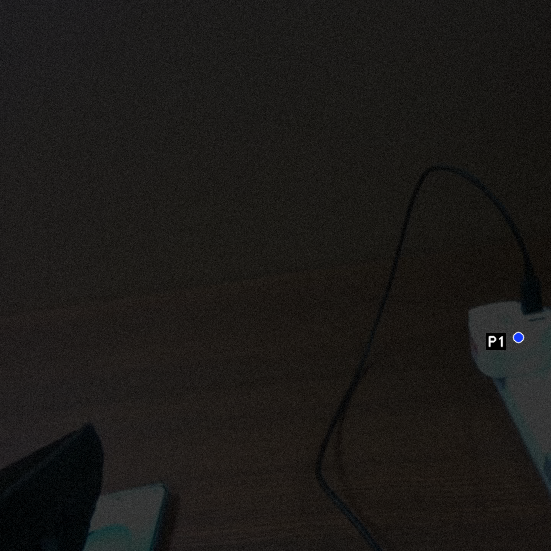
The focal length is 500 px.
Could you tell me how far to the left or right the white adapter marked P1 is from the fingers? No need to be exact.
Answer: 120 millimetres to the right
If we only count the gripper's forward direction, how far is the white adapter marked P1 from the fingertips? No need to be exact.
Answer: 221 millimetres
